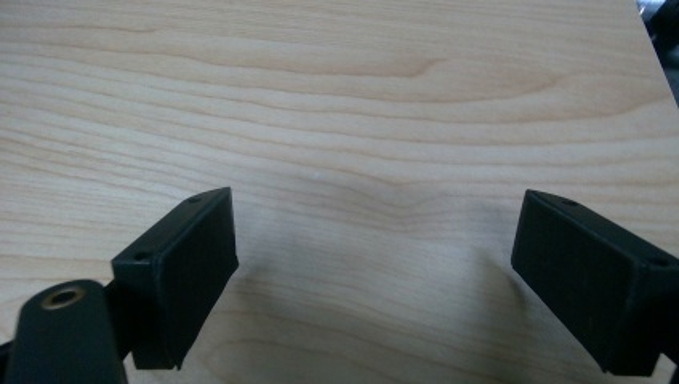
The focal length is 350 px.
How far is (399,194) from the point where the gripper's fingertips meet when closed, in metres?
0.014

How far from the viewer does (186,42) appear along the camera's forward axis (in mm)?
162

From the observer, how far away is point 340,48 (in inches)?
6.16

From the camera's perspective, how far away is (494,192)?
11.8cm

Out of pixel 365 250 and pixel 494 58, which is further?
pixel 494 58

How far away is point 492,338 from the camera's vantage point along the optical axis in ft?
0.314

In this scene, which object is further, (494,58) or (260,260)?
(494,58)

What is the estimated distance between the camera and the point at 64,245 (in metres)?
0.113

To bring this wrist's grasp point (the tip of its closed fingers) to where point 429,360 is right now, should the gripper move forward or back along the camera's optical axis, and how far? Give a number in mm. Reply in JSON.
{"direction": "back", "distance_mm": 19}

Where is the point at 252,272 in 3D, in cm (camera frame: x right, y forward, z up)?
(-2.7, 10.6, -2.5)

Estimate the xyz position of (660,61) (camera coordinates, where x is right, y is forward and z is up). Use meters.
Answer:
(0.146, 0.157, 0.059)

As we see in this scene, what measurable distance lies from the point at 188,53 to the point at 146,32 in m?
0.029

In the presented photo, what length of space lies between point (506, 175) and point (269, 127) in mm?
89

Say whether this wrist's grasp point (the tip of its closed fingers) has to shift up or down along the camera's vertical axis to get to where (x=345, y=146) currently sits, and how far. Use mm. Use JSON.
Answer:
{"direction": "up", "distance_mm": 23}

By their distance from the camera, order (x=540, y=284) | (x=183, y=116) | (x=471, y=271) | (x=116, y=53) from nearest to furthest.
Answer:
(x=540, y=284) < (x=471, y=271) < (x=183, y=116) < (x=116, y=53)

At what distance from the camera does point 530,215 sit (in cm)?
8.4

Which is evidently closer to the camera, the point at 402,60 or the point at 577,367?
the point at 577,367

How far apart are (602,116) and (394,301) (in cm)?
11.0

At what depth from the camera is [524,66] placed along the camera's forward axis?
14.8 centimetres

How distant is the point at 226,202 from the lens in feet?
0.285

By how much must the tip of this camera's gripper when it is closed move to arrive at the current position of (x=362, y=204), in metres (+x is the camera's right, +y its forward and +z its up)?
(-0.001, 0.005, 0.002)

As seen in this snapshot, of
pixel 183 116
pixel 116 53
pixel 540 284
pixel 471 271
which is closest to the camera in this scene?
pixel 540 284

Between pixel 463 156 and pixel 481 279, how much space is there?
0.045 meters

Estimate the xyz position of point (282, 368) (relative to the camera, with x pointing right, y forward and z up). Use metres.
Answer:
(-0.015, 0.093, -0.048)

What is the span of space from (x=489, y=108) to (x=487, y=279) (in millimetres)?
69

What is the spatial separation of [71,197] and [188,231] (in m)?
0.082

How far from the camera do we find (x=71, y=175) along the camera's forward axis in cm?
12.6
